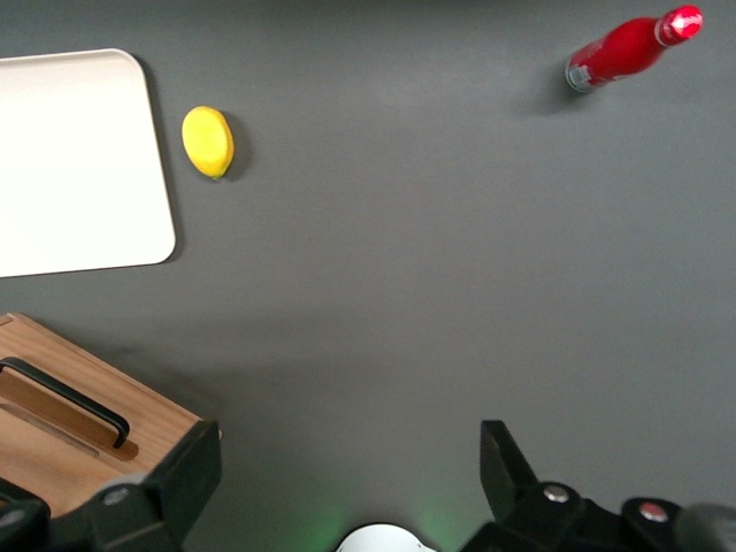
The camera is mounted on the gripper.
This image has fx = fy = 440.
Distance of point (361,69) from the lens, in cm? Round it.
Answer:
Depth: 55 cm.
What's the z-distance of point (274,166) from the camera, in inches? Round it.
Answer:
23 in or so.
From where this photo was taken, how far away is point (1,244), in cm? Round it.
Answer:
60 cm, roughly.
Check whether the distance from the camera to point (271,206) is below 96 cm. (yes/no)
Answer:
Yes
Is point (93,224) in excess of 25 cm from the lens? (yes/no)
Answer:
Yes
